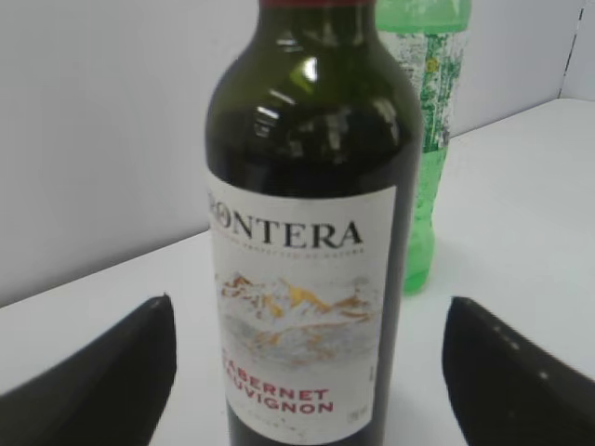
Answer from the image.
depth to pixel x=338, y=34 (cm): 10
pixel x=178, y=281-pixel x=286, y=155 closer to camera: pixel x=286, y=155
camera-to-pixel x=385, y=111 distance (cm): 11
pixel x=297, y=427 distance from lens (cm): 14
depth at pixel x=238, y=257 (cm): 12
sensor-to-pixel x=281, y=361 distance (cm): 13
